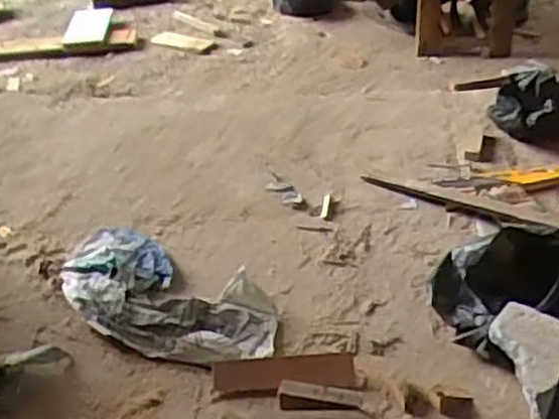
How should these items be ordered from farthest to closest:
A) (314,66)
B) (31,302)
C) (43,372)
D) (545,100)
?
(314,66)
(545,100)
(31,302)
(43,372)

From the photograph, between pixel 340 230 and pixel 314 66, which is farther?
pixel 314 66

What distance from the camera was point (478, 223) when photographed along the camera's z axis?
1.121 meters

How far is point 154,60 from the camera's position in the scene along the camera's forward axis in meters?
1.751

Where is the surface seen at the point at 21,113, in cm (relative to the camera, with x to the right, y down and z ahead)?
(-52.5, -19.6, 151.0)

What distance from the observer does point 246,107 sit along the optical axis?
1523 mm

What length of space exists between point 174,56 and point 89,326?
90.3cm

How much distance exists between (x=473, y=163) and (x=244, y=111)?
473mm

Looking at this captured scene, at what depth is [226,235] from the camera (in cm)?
116.2

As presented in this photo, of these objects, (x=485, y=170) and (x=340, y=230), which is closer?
(x=340, y=230)

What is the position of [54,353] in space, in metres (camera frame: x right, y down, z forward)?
(-0.292, 0.186, 0.963)

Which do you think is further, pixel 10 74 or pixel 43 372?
pixel 10 74

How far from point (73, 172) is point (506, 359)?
0.807m

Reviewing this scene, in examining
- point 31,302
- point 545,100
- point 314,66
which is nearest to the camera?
point 31,302

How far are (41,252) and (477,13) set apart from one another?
1196 millimetres

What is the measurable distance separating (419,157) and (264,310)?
470 mm

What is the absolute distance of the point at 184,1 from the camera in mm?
2040

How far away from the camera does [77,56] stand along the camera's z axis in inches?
70.58

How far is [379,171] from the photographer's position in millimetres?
1273

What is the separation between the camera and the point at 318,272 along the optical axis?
1.079 m

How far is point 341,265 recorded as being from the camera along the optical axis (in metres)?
1.083

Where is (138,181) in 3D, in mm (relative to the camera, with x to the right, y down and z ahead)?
(-249, -49, 1307)

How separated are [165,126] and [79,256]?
43.7 cm
